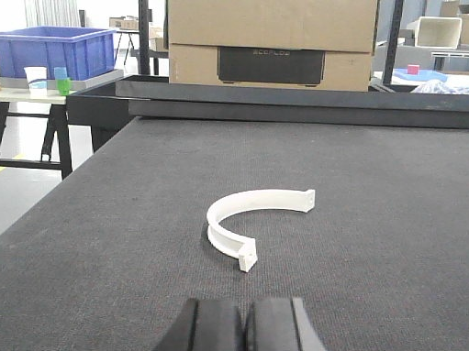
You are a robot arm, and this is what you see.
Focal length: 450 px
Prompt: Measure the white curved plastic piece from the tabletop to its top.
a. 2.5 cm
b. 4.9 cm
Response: a

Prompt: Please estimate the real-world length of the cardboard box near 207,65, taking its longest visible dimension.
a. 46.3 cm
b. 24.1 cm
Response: a

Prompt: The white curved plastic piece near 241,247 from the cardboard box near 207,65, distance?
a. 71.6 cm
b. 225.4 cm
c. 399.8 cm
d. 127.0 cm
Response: a

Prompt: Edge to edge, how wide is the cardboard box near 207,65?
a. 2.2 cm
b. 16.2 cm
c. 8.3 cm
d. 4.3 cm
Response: c

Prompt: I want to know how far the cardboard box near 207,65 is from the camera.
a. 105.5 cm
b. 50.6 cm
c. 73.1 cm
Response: a

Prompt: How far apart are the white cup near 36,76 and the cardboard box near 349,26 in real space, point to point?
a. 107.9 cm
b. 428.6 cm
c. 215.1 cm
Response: a

